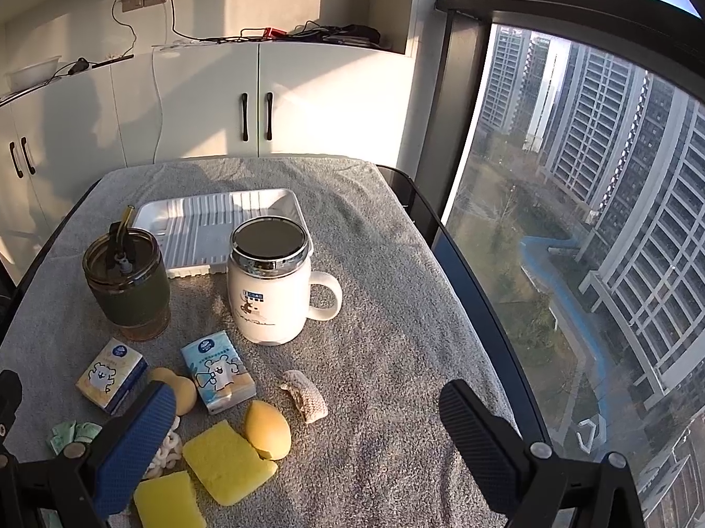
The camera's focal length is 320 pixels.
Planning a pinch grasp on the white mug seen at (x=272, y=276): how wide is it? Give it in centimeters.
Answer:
roughly 9.3 centimeters
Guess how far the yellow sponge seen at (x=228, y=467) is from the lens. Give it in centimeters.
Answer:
roughly 23.6 centimeters
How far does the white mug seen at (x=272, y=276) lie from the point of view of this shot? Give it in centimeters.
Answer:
roughly 28.9 centimeters
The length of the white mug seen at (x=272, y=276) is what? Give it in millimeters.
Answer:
roughly 130 millimeters
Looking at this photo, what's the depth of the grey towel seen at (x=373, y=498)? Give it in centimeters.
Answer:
roughly 24.1 centimeters
